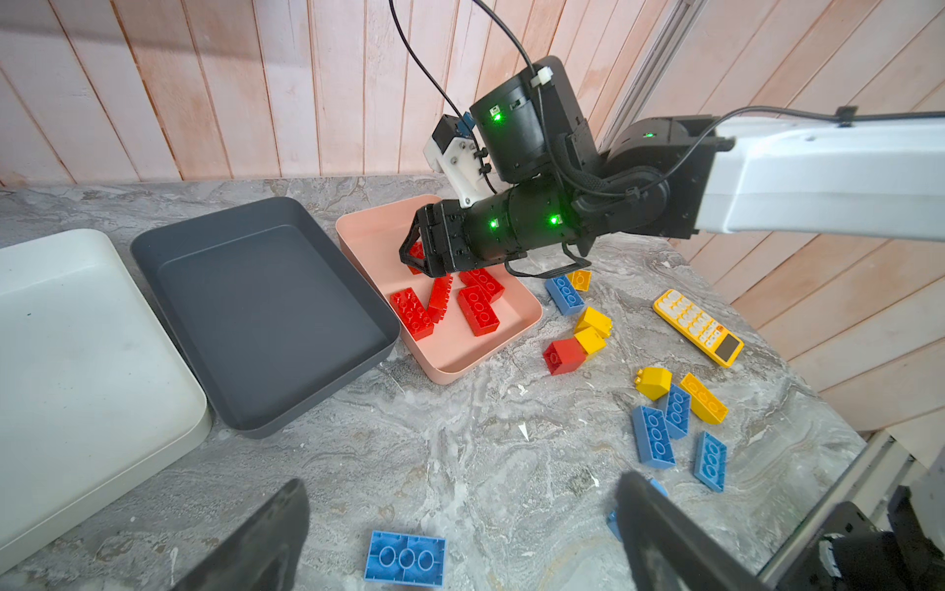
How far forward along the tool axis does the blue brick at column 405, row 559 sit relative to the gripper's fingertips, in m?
Still 0.098 meters.
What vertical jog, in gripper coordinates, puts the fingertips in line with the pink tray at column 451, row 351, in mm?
The up/down offset of the pink tray at column 451, row 351 from the tool axis, in the gripper frame, is 152 millimeters down.
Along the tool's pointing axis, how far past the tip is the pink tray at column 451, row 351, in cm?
Approx. 29.2 centimeters.
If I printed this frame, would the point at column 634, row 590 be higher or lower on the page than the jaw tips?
In the frame, the point at column 634, row 590 appears lower than the jaw tips.
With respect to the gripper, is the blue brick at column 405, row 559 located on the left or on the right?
Left, that's it.
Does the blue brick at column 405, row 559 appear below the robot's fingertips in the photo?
Yes.
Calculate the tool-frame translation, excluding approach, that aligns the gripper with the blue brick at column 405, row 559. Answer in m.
The gripper should go 0.046 meters left and 0.213 meters down.
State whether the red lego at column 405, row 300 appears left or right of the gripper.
Left, as far as I can tell.
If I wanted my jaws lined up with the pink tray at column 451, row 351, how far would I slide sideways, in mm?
It's 11 millimeters left.
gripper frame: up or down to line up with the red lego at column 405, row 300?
In the end effector's frame, pointing straight at the red lego at column 405, row 300 requires the gripper to move down.
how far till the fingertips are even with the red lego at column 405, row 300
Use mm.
About 324 millimeters, forward only.
